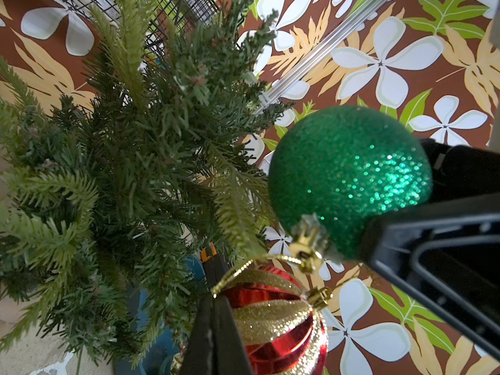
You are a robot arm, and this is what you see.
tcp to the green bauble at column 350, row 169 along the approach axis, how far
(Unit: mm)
Roughly 9 mm ahead of the tips.
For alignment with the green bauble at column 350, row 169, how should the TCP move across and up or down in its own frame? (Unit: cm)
The gripper should go 4.4 cm to the right and 5.2 cm up.
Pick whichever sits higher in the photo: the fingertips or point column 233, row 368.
In the photo, the fingertips appear higher than point column 233, row 368.
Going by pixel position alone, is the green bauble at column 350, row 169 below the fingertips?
No.
